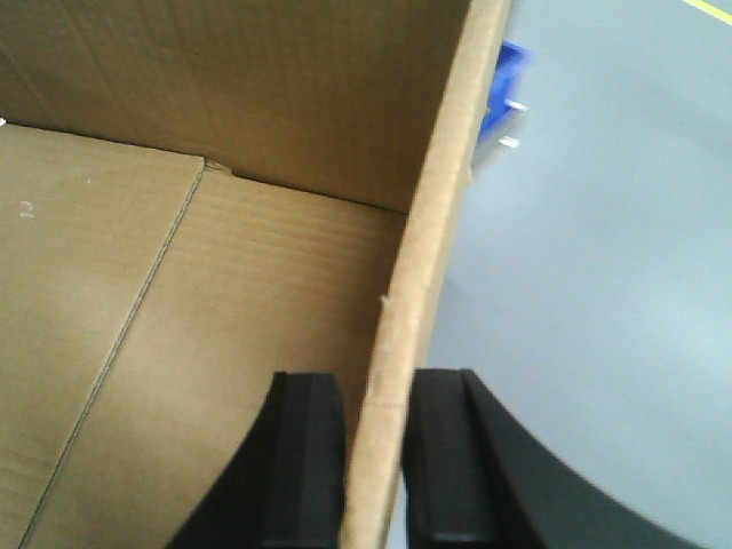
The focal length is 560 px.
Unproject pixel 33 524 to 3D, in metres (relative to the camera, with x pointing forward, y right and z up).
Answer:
(0.268, -0.156, -0.127)

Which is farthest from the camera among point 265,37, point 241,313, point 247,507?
point 241,313

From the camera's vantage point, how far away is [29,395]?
292mm

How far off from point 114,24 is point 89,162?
0.127m

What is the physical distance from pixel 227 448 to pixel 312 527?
0.777ft

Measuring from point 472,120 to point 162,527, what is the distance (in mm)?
251

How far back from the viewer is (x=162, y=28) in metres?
0.257

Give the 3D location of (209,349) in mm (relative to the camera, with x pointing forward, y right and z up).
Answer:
(294, -80, -49)

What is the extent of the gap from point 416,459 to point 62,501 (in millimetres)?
251

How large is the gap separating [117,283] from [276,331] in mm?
100

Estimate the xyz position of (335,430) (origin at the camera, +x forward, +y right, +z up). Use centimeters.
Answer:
(9.2, -0.5, -2.8)

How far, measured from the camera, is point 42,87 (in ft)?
1.066

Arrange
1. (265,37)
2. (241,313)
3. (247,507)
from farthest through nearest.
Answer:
1. (241,313)
2. (265,37)
3. (247,507)

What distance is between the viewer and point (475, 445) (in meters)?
0.088

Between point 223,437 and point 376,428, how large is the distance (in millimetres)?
217

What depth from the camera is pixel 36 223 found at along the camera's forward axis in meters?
0.346

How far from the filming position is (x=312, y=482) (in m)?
0.078

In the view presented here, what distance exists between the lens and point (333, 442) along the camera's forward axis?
0.088 metres

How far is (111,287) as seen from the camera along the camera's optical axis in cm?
32.3

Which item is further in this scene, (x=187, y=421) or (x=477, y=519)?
(x=187, y=421)

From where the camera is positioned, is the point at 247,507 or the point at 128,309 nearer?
the point at 247,507

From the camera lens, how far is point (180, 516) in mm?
279

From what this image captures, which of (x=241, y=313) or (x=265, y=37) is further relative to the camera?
(x=241, y=313)
